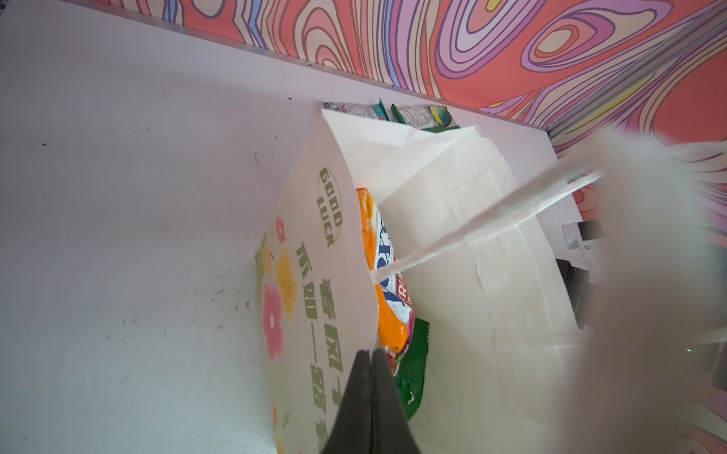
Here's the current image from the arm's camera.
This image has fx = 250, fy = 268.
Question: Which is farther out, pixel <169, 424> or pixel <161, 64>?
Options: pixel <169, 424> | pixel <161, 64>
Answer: pixel <161, 64>

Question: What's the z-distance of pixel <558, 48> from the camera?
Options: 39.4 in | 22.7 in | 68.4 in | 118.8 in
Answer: 22.7 in

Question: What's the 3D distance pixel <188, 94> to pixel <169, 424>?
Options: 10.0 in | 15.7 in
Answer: 15.7 in

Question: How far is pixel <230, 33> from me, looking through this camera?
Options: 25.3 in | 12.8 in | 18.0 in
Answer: 18.0 in

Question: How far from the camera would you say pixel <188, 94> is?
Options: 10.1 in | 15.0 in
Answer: 15.0 in

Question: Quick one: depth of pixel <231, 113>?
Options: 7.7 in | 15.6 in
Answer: 15.6 in

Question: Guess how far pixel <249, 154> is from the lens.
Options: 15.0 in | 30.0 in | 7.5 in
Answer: 15.0 in

